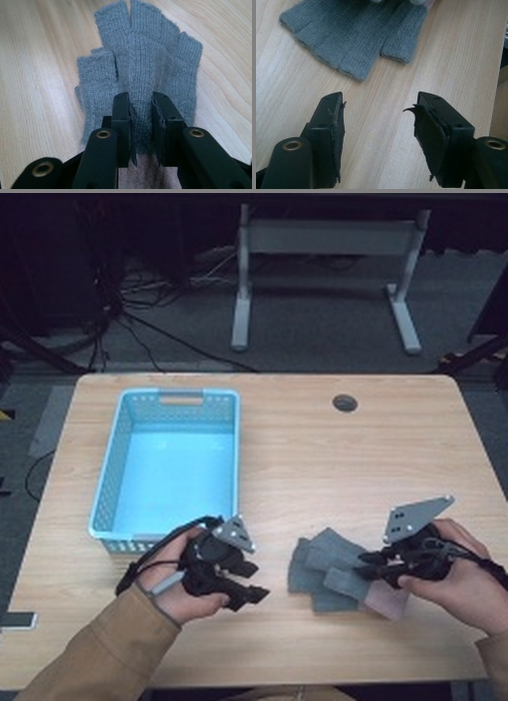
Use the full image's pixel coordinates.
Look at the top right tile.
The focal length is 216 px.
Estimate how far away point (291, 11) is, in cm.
18.7
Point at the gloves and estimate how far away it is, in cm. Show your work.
Location: (354, 29)
Edge pixels: (296, 38), (417, 38)
Span in the image = 417 - 296 = 121 px
Real span ≈ 10.8 cm
Depth = focal length × real span / span in the image = 216 × 10.8 / 121 = 19.3 cm
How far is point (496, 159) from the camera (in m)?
0.066
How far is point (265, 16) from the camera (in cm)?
18.9
